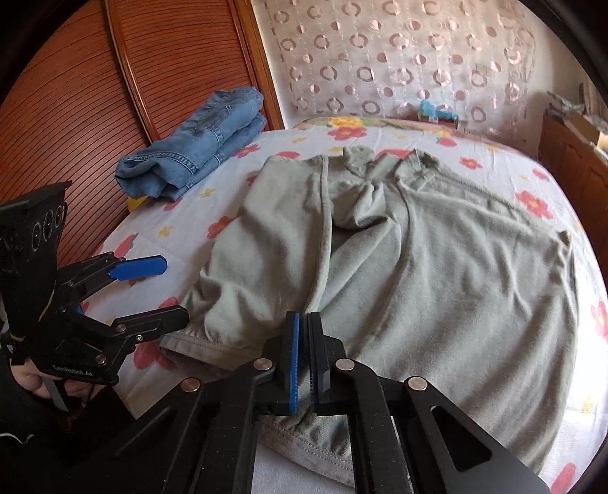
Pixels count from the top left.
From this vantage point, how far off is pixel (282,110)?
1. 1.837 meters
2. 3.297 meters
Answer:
1. 1.837 meters
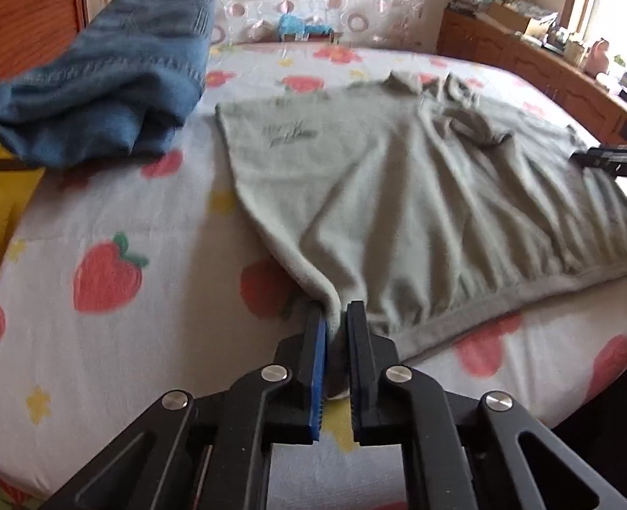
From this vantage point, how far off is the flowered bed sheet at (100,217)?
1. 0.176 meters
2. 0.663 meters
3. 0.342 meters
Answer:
1. 0.176 meters
